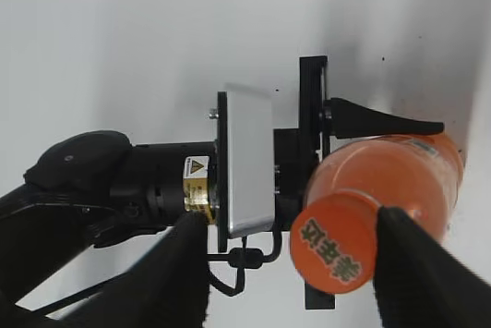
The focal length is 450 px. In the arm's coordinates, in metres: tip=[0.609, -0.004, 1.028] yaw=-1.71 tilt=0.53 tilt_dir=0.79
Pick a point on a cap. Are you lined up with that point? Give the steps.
Cap: at (335, 239)
Spot straight below the gripper: (323, 222)
Offset right in the picture ≈ 0.005 m
Offset up in the picture ≈ -0.005 m
Picture right, in the arm's axes = (cos(yaw), sin(yaw)) = (cos(-1.71), sin(-1.71)) = (-0.139, -0.990)
Picture up, in the arm's axes = (-sin(yaw), cos(yaw)) = (0.990, -0.139)
Move = offset right · picture right + offset up · picture up = 0.005 · (-0.139, -0.990) + (-0.005) · (0.990, -0.139) = (-0.006, -0.004) m
Target = tip + move = (0.609, -0.004) + (-0.006, -0.004) = (0.603, -0.008) m
Length of the move = √((-0.006)² + (-0.004)²) = 0.007 m
Lined up (within 0.02 m)? 0.007 < 0.02, so yes
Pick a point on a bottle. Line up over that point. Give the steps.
Bottle: at (407, 175)
Spot straight below the gripper: (323, 222)
Offset right in the picture ≈ 0.019 m
Offset up in the picture ≈ 0.009 m
Picture right, in the arm's axes = (cos(yaw), sin(yaw)) = (cos(-1.71), sin(-1.71)) = (-0.139, -0.990)
Picture up, in the arm's axes = (-sin(yaw), cos(yaw)) = (0.990, -0.139)
Move = offset right · picture right + offset up · picture up = 0.019 · (-0.139, -0.990) + 0.009 · (0.990, -0.139) = (0.006, -0.020) m
Target = tip + move = (0.609, -0.004) + (0.006, -0.020) = (0.615, -0.024) m
Length of the move = √(0.006² + (-0.020)²) = 0.021 m
Lined up to begin with (within 0.02 m)? 0.021 ≥ 0.02, so no
